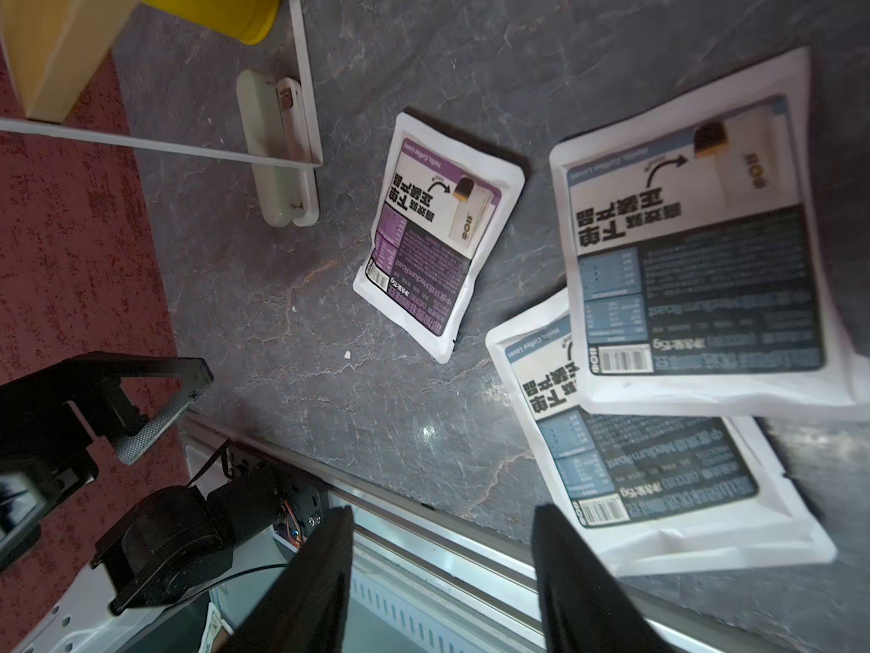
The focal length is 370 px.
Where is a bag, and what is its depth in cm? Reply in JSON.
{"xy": [449, 193], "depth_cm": 21.8}
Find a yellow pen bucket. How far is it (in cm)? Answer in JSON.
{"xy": [235, 23], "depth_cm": 28.8}
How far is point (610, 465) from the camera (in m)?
0.178
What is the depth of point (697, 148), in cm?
14.6
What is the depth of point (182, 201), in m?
0.456
